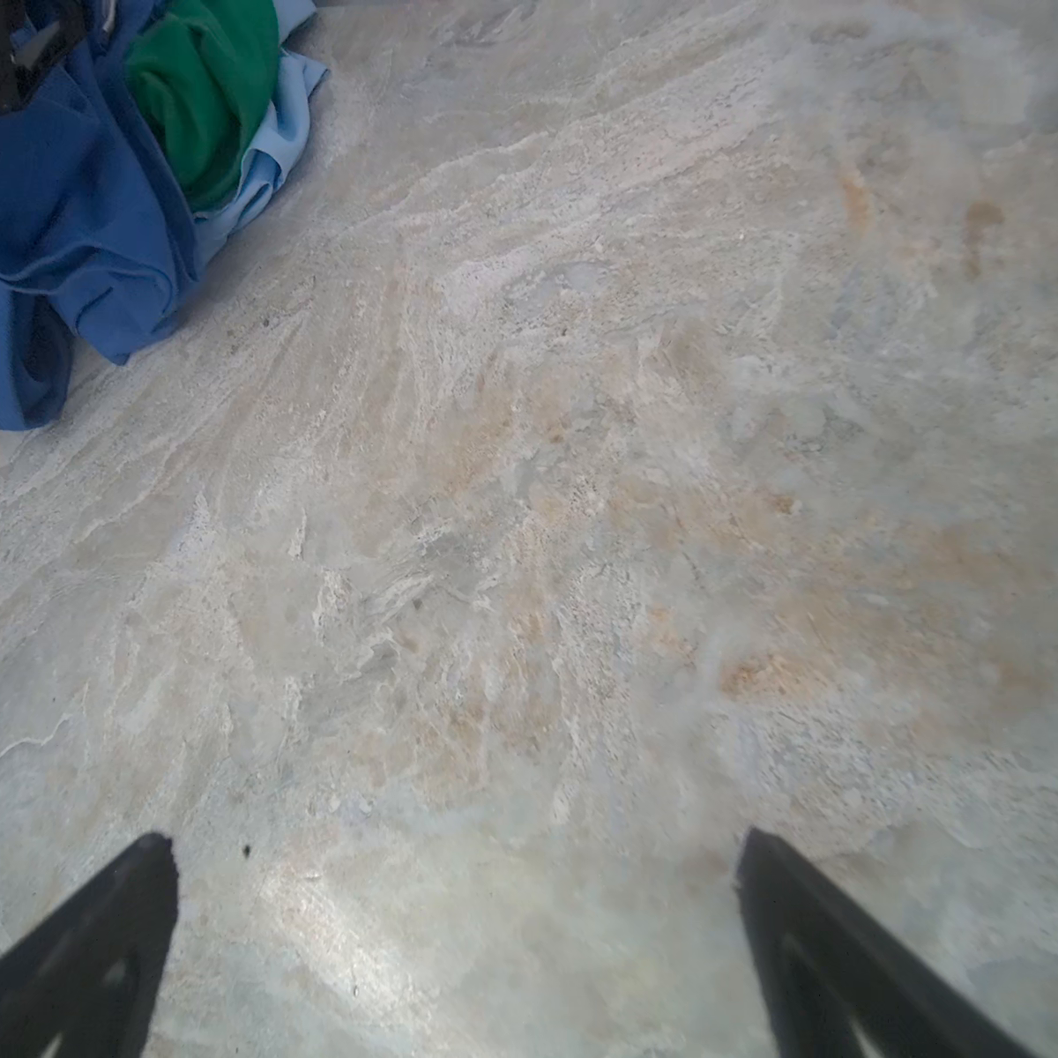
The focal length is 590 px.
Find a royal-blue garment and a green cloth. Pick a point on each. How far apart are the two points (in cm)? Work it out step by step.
Royal-blue garment: pixel (59, 248), depth ~ 33.8 cm
Green cloth: pixel (206, 56), depth ~ 34.1 cm
Difference in the image plane ~ 13.3 cm
Depth difference = 34.1 - 33.8 = 0.3 cm
Distance = sqrt(difference in the image plane**2 + depth difference**2) = sqrt(13.3**2 + 0.3**2) = 13.3 cm
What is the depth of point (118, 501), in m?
0.377
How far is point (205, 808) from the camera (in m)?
0.288
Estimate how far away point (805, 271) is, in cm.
23.9
